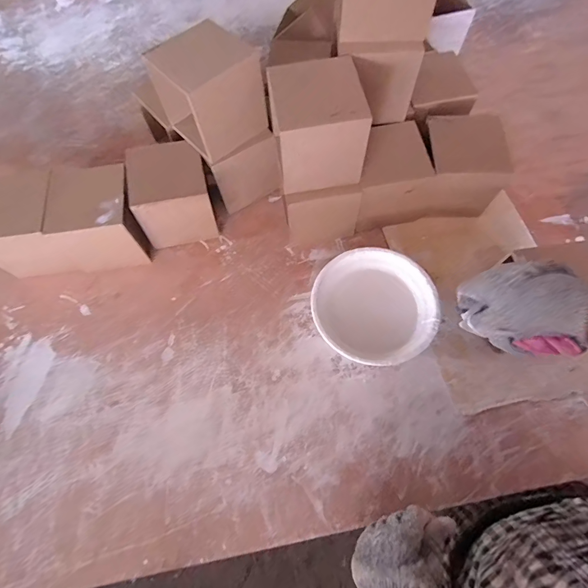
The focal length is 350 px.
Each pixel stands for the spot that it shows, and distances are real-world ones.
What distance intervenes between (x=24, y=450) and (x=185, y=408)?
215mm

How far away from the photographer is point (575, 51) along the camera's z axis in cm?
75.9

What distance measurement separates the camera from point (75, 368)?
518 mm

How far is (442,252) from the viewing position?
59.9cm

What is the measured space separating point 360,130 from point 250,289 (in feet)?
0.926

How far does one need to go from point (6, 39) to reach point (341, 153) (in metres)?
0.901

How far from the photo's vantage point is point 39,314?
0.555 m

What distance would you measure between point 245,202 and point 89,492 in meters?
0.482

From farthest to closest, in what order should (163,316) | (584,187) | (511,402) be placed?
(584,187), (163,316), (511,402)

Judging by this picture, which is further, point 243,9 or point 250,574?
point 250,574

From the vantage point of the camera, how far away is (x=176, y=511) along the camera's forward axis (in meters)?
0.446

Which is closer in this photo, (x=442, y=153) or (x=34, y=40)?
(x=442, y=153)

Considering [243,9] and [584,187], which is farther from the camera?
[243,9]

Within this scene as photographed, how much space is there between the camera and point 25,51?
2.609ft

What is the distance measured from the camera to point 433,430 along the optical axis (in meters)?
0.481

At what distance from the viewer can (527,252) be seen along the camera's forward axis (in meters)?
0.456

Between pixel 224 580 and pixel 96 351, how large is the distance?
92.4cm

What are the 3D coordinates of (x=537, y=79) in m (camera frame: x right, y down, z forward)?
(0.516, -0.456, 0.752)

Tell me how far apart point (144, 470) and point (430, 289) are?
0.458m

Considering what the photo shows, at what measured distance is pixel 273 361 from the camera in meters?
0.517

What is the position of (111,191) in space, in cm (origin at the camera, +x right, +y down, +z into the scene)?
(-27.3, -15.3, 53.0)

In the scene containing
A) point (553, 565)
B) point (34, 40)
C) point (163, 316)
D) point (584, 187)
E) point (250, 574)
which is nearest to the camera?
point (553, 565)

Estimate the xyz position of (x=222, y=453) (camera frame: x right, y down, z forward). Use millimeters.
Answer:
(-94, 210, 467)
